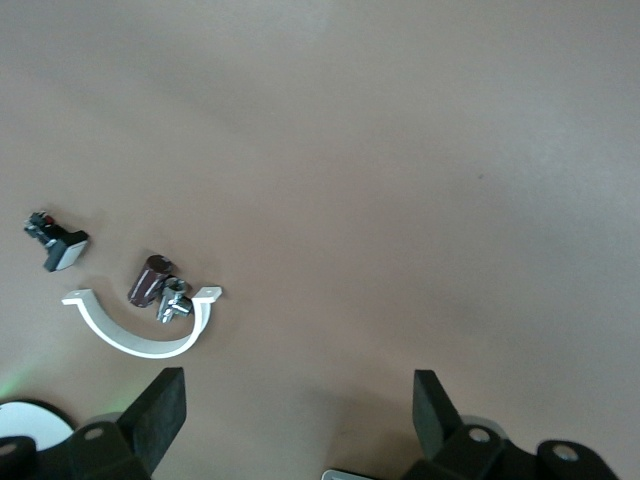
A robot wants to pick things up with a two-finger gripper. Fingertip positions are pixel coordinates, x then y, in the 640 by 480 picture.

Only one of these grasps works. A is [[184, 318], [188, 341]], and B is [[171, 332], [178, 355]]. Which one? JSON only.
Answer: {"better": "B", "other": "finger_hits_object"}

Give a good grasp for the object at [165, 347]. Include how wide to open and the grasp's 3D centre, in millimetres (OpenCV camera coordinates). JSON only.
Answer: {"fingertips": [[164, 329], [174, 360]], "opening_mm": 51, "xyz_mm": [-198, 130, 496]}

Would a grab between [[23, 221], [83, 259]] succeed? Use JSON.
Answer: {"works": true}

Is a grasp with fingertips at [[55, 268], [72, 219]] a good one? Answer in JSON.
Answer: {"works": true}

